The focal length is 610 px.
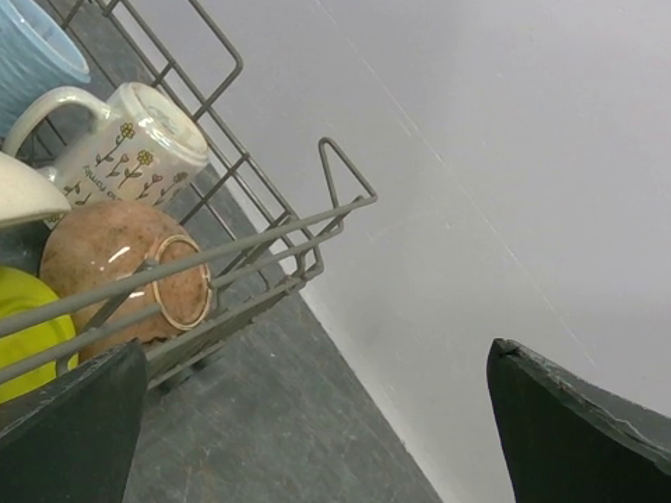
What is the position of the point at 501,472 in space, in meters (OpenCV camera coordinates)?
(0.197, 0.264, 0.707)

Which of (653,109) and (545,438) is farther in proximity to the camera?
(653,109)

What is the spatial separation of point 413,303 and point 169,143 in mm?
394

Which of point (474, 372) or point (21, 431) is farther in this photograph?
point (474, 372)

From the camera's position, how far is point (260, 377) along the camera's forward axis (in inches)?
23.96

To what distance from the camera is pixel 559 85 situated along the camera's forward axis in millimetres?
657

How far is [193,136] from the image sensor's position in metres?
0.49

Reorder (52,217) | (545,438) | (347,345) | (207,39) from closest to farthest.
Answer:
(545,438) → (52,217) → (347,345) → (207,39)

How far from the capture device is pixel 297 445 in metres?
0.58

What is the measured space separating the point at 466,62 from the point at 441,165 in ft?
0.38

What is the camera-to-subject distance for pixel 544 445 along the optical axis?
11.1 cm

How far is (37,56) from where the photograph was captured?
17.79 inches

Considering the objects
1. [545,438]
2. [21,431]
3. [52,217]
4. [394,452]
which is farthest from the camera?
[394,452]

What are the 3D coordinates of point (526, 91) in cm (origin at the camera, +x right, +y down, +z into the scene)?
(20.8, -17.4, 67.1)

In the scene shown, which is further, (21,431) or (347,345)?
(347,345)

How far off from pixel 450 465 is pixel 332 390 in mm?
184

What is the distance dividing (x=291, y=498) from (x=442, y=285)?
31.1cm

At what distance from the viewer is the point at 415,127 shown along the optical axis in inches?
28.45

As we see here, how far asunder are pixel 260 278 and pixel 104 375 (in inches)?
23.90

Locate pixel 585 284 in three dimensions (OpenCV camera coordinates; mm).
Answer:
(271, 36, 659)

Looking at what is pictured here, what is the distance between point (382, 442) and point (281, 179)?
1.167ft

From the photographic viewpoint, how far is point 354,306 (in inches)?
30.29

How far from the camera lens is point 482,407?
71.1cm
